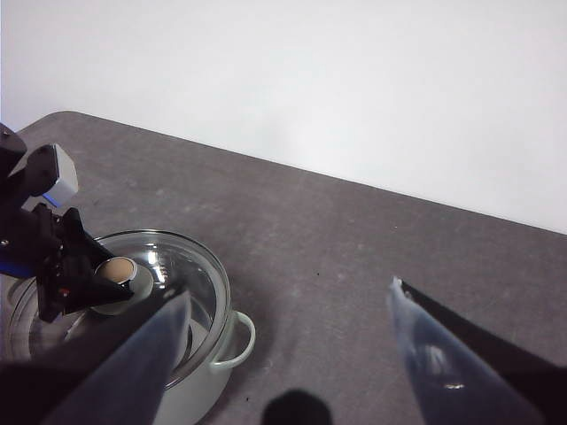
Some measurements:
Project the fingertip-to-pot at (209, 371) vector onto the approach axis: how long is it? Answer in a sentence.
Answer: The approach-axis offset between the TCP and the pot at (209, 371) is 22.6cm.
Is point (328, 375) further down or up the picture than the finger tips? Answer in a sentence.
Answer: In the picture, point (328, 375) appears further down.
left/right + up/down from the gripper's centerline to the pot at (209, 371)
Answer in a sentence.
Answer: To line the gripper up with the pot at (209, 371), it should move 8.7cm to the left and 24.6cm down.
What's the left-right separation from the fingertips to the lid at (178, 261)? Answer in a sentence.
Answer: The lateral move that lines the hand up with the lid at (178, 261) is 14.8cm to the left.
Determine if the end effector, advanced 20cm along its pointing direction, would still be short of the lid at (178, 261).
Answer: Yes
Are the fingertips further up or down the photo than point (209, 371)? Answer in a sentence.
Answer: The fingertips are further up in the photo.
